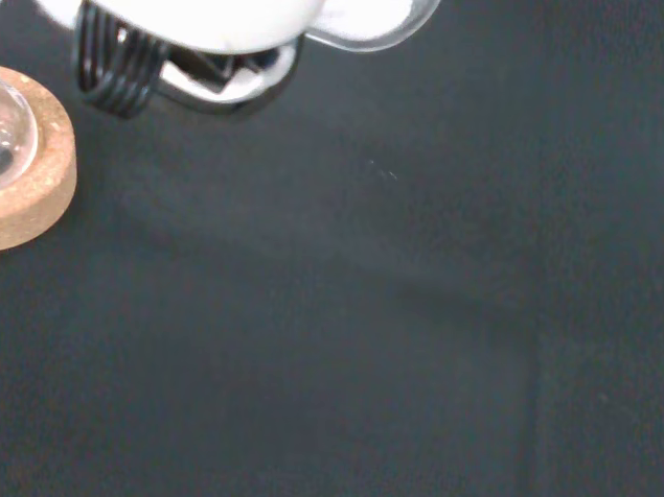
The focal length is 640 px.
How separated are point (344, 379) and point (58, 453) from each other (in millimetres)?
127

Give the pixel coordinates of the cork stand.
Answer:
(33, 186)

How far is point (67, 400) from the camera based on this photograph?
0.868 ft

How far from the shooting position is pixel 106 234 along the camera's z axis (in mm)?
299

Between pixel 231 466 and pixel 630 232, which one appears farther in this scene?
pixel 630 232

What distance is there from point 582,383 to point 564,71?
8.96 inches

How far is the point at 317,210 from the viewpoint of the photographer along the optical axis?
13.46 inches

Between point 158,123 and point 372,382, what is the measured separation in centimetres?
17.2

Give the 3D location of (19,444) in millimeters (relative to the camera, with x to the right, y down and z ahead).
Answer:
(-122, 77, 253)

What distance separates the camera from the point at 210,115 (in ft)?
1.131

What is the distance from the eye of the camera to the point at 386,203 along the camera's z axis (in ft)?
1.176

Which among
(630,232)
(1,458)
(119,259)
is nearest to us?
(1,458)

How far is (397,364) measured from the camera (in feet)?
1.046

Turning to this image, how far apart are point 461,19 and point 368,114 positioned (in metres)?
0.121

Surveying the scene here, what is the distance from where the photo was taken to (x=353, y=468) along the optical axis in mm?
290

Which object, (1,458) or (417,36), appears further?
(417,36)

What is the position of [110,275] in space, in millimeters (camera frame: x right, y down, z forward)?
(-101, 12, 292)

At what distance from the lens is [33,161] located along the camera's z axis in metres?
0.270
